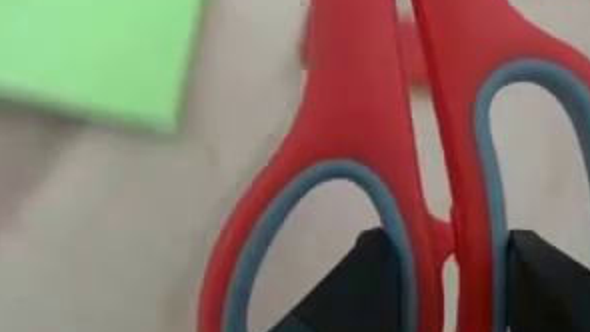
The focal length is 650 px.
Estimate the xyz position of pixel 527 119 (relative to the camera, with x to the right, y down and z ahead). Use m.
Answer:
(0.075, -0.015, 0.200)

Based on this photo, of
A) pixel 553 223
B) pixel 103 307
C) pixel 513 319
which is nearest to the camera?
pixel 513 319

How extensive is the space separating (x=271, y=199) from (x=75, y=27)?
98 millimetres

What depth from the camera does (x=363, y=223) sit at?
0.185 meters

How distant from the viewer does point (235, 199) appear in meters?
0.182

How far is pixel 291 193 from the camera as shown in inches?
4.15

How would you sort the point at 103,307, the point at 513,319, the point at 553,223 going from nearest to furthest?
the point at 513,319
the point at 103,307
the point at 553,223

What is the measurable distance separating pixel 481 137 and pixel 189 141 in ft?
0.339

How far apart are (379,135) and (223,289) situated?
0.124 ft

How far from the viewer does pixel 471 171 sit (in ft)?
0.324

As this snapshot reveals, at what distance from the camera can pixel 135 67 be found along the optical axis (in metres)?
0.179

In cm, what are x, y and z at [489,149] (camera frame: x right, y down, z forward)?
(3.1, -0.3, 9.9)

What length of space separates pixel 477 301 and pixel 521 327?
12 mm

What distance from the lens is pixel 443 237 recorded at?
0.102 metres

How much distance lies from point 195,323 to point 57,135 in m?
0.062

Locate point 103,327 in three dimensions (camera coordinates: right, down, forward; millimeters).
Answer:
(-47, 40, 169)

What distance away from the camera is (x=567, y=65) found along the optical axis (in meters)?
0.100

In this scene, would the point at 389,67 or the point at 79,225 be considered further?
the point at 79,225

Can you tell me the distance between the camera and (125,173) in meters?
0.180

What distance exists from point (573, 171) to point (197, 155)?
0.381 ft

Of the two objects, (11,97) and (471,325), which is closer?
(471,325)

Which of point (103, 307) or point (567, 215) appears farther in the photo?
point (567, 215)

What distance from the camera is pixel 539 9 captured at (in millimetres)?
212
